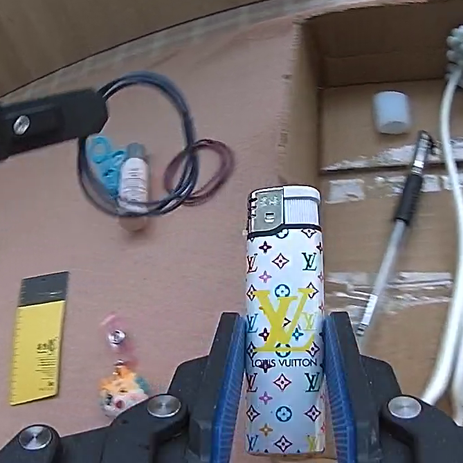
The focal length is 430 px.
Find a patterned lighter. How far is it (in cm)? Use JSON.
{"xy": [286, 420], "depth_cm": 10.7}
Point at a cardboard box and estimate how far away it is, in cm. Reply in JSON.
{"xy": [356, 52], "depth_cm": 27.4}
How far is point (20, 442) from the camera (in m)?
0.061
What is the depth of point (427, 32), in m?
0.254
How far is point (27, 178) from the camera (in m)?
0.355
